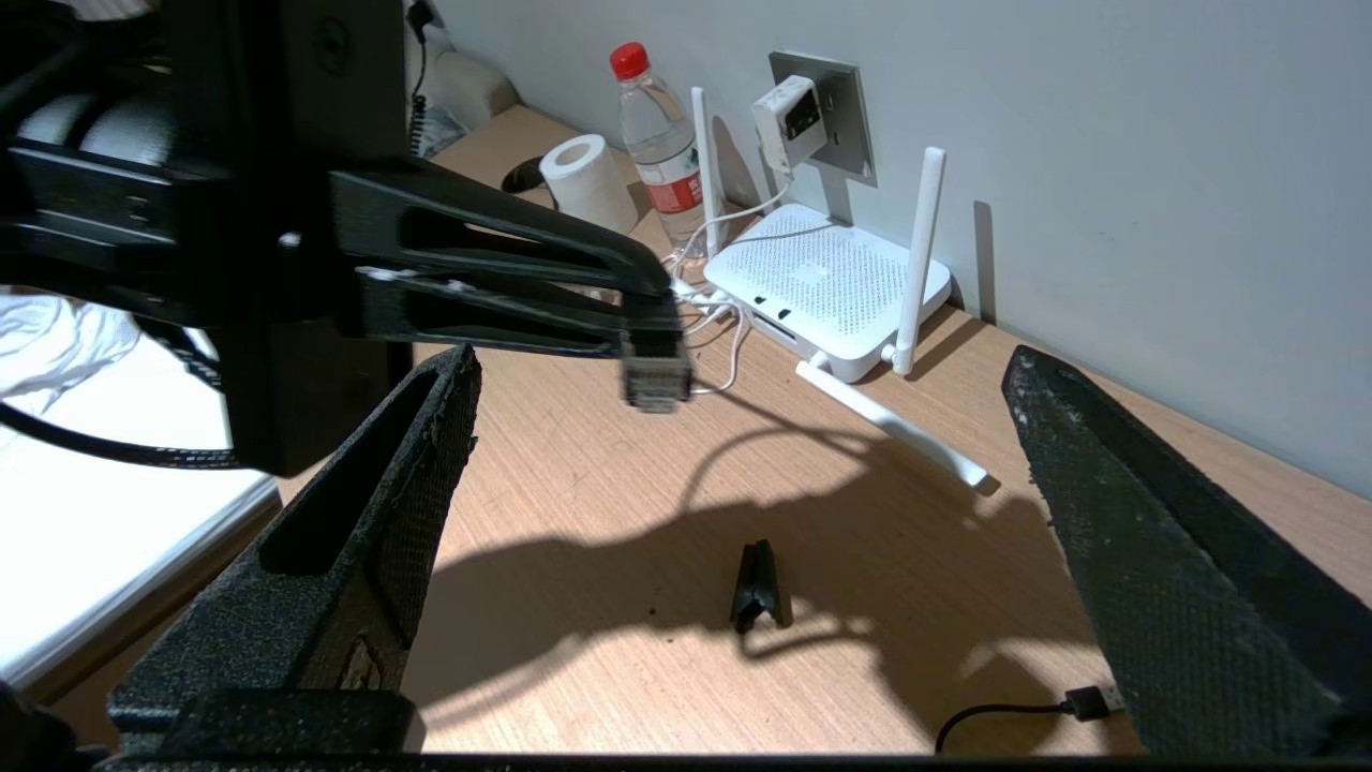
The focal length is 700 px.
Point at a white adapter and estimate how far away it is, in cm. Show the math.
Location: (788, 116)
Opposite edges: (780, 84), (801, 162)
Span in pixels = √((801 - 780)² + (162 - 84)²) = 81 px
Real span ≈ 6.0 cm
Depth = focal length × real span / span in pixels = 700 × 6.0 / 81 = 51.9 cm
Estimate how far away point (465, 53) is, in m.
1.252
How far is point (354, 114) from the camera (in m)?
0.170
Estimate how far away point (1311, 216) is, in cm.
31.6
